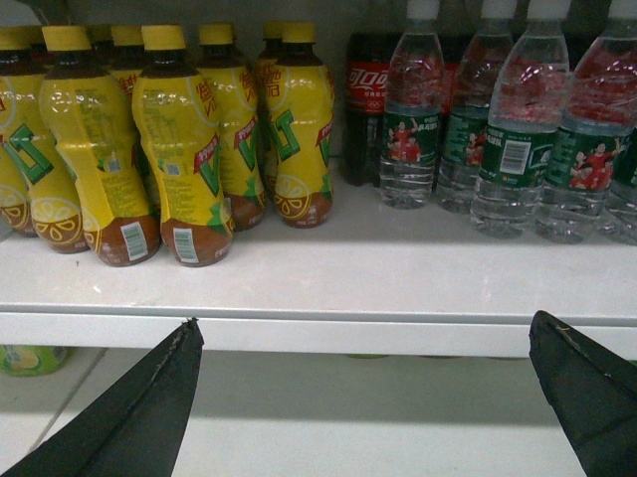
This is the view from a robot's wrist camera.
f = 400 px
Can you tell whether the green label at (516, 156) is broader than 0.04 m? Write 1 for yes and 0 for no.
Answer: 1
